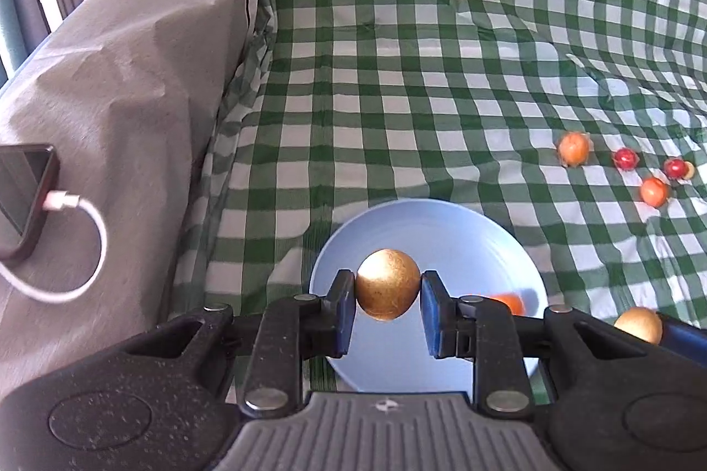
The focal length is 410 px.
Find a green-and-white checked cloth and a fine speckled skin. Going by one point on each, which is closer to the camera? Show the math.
Green-and-white checked cloth: at (456, 34), depth ≈ 57.5 cm
Fine speckled skin: at (388, 292), depth ≈ 13.0 cm
Compare the depths: 13.0 < 57.5
Closer: fine speckled skin
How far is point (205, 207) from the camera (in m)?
0.346
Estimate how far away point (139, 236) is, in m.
0.227
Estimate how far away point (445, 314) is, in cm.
10.5
